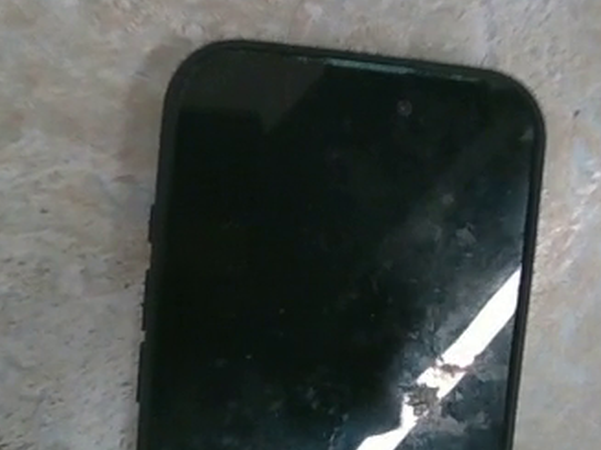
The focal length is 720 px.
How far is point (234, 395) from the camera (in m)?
0.137
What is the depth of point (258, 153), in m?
0.134
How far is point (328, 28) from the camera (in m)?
0.143
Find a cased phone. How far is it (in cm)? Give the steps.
Location: (331, 360)
Edge pixels: (142, 341), (518, 377)
Size in the image = sqrt((518 - 142)^2 + (377 - 341)^2) = 378 px
Actual size ≈ 7.5 cm
Depth = focal length * actual size / size in the image = 720 * 7.5 / 378 = 14.3 cm
